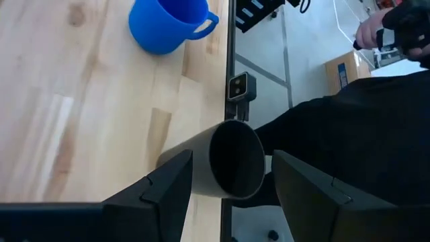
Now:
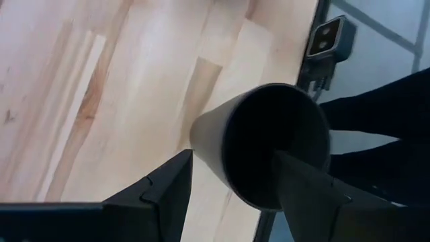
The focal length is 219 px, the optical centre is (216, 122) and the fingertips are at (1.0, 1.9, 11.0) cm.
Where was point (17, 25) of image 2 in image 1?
out of view
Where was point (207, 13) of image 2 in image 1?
[153, 73]
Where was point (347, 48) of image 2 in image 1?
[254, 92]
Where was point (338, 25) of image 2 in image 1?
[245, 78]
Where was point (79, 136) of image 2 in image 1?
[55, 192]
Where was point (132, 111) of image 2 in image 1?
[104, 159]
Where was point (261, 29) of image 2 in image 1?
[194, 83]
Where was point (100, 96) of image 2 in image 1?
[72, 152]
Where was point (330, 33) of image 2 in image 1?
[241, 83]
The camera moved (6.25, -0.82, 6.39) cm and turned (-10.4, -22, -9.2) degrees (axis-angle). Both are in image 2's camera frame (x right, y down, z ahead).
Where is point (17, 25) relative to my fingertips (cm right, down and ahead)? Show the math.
In image 1: out of view, so can't triangulate
Depth ≈ 20.5 cm
Right of the camera ≈ -18.9 cm
Down from the camera ≈ -9.2 cm
Offset = (right, down, depth) - fingertips = (-18.9, -9.2, 20.5) - (1.0, 1.9, 11.0) = (-19.9, -11.1, 9.5) cm
Is that point where the fingertips would close? no
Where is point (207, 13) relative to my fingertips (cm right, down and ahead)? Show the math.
In image 1: (153, 73)
Lens distortion: small
With the camera's turn undone = (153, 73) rotated by (10.4, 22, 9.2) degrees = (250, 28)
Parallax in x = 250 - 207 = 43 px
Pixels from centre = 250 - 216 = 34 px
Depth = (focal length × move right - pixels from centre × move ahead) / parallax = (219 × 6.25 - 34 × 6.39) / 43 = (1368.75 - 217.26) / 43 = 1151.49 / 43 = 26.8 cm
Right of the camera ≈ -1.1 cm
Down from the camera ≈ -13.6 cm
Offset = (right, down, depth) - fingertips = (-1.1, -13.6, 26.8) - (1.0, 1.9, 11.0) = (-2.1, -15.5, 15.8) cm
Is that point where the fingertips would close? no
